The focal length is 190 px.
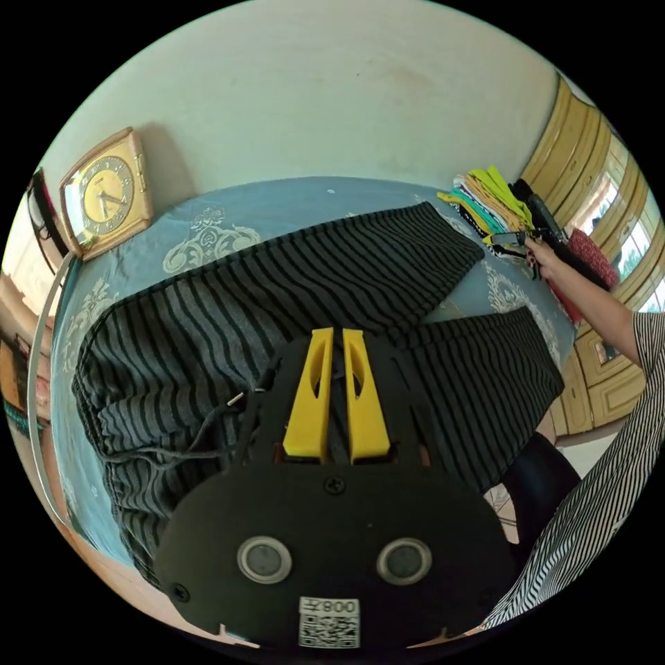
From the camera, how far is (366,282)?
396mm

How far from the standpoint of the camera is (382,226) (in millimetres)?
498

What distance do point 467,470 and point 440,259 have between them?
1.680ft

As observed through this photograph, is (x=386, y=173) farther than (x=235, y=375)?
Yes

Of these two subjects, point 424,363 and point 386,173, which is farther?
point 386,173

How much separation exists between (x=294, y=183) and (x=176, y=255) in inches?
18.75

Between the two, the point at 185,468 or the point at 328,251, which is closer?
the point at 185,468

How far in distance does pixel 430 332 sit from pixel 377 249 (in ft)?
0.786

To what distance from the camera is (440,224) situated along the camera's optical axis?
57.2 cm

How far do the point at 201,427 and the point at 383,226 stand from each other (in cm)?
61.2

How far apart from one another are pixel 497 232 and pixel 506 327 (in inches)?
18.92

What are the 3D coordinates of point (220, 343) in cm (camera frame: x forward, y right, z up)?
(26.7, -17.4, -0.8)

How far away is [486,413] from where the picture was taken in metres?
0.305

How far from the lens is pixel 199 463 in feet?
0.631

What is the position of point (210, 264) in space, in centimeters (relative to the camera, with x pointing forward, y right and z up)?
(34.9, -26.5, 15.7)

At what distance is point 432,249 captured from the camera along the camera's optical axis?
0.489 m

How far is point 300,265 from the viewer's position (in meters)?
0.391

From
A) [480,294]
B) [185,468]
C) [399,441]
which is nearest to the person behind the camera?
[399,441]

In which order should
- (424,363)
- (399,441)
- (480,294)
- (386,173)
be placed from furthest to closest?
(386,173), (480,294), (424,363), (399,441)

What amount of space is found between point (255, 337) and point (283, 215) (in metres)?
0.396

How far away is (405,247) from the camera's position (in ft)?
1.538

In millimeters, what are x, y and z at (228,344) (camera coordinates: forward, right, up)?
(266, -159, -10)

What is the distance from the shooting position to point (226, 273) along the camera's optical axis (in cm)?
34.5
